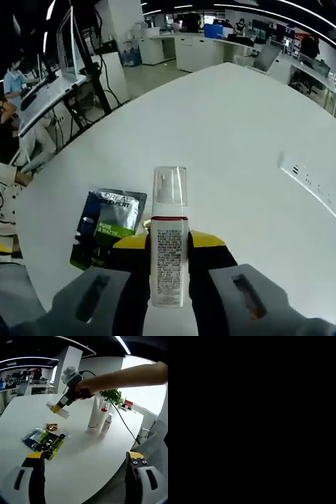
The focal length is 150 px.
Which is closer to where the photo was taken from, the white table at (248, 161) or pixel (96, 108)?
the white table at (248, 161)
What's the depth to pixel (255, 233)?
18.3 centimetres
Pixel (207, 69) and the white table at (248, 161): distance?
55.8 centimetres
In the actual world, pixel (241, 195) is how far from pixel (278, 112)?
33.5 centimetres
